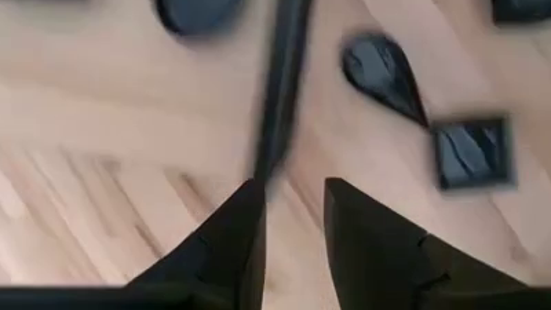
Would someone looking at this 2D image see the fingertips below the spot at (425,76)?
Yes

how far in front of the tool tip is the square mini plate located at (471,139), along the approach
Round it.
Around 24 cm

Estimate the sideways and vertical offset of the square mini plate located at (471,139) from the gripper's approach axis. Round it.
Right by 16 cm, then down by 8 cm

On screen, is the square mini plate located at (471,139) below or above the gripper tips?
Above

